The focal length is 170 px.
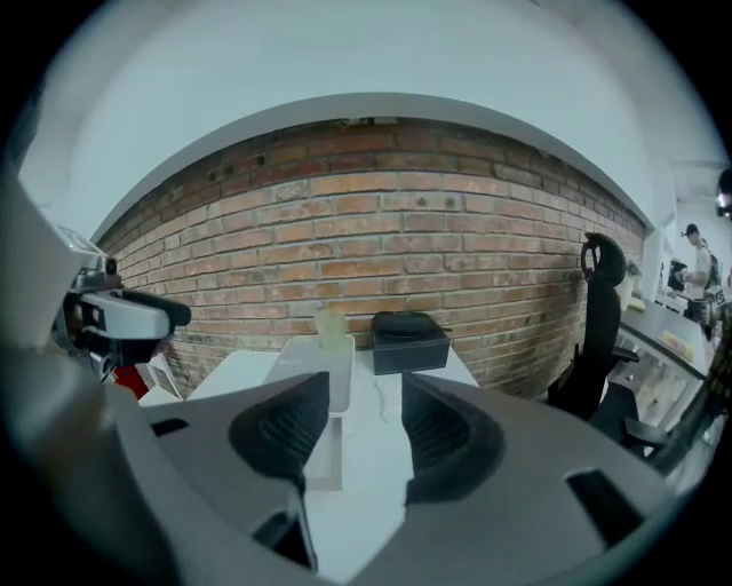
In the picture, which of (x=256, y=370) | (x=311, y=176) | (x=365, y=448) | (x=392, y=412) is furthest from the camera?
(x=256, y=370)

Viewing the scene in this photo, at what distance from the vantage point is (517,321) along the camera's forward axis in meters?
0.54

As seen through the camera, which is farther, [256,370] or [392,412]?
[256,370]

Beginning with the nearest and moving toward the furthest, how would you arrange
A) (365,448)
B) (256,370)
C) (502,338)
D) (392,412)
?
(365,448)
(392,412)
(256,370)
(502,338)

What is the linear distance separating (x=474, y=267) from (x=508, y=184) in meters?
0.30

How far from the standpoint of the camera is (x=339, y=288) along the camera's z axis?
49.6cm

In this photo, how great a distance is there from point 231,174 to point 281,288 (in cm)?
39.8

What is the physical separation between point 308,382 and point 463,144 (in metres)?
0.64

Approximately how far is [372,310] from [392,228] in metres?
0.24

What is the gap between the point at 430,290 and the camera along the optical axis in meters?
0.50

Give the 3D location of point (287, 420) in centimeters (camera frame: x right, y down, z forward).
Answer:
(-3.4, 5.7, 6.1)

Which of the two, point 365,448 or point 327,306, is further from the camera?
point 327,306

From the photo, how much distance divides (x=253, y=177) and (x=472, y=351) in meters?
0.94

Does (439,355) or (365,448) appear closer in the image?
(365,448)

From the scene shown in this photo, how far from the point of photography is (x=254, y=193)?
412 millimetres

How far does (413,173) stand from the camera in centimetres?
40.5

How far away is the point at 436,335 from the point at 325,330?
28.6 centimetres

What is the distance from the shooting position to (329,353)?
42.0cm

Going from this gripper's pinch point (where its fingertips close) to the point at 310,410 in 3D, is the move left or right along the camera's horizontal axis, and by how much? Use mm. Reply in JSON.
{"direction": "left", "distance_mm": 22}

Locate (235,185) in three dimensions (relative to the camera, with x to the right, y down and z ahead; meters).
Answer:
(-0.396, -0.318, 0.400)

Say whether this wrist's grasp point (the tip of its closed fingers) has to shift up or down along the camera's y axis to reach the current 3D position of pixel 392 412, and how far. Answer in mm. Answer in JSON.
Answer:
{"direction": "down", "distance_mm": 212}

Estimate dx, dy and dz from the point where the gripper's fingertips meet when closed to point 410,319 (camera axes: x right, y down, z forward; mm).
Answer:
(122, 23, 330)

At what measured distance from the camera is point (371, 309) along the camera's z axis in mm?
514

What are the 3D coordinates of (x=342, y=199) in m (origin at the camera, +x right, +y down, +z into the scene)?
(-0.062, -0.243, 0.426)

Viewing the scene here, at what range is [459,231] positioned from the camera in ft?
1.48

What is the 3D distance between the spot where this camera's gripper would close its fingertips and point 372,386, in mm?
357

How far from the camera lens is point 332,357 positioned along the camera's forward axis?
40.3 cm
